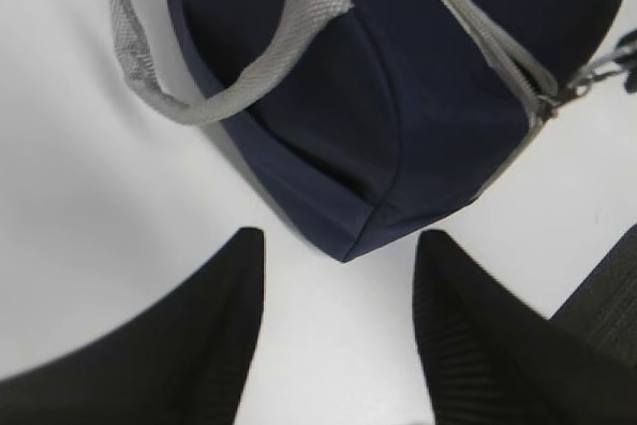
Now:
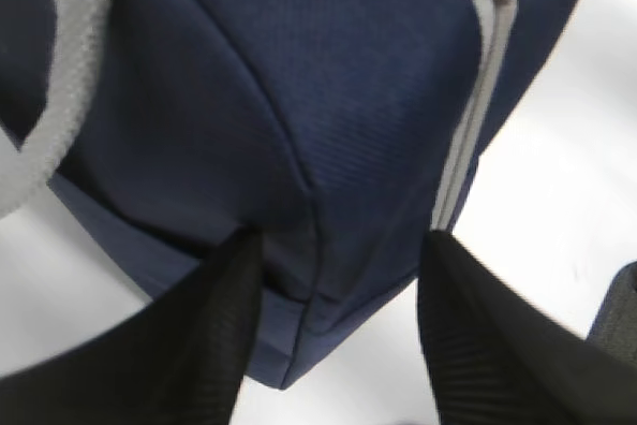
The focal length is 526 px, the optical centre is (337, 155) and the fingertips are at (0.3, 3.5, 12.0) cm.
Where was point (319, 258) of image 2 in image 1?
[392, 185]
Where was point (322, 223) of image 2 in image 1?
[401, 170]
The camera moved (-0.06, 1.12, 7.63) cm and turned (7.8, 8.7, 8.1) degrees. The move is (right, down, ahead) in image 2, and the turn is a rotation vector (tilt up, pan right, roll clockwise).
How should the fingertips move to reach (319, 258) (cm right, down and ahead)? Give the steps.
Match in image 1: (392, 185)
Lens distortion: small
Corrected for the turn = (392, 185) rotated by (-7.8, -8.7, -8.1) degrees = (321, 255)
Shift in y = 255 - 258 = -3 px, too small to triangulate
Estimated depth ~ 11.2 cm
Right of the camera = (x - centre x) * depth / focal length = (319 - 337) * 11.2 / 526 = -0.4 cm
Down from the camera = (y - centre y) * depth / focal length = (258 - 155) * 11.2 / 526 = 2.2 cm
Offset = (right, down, depth) - fingertips = (-0.4, 2.2, 11.2) - (0.3, 3.5, 12.0) = (-0.7, -1.3, -0.8) cm
If I closed now, would that point be between the fingertips? maybe
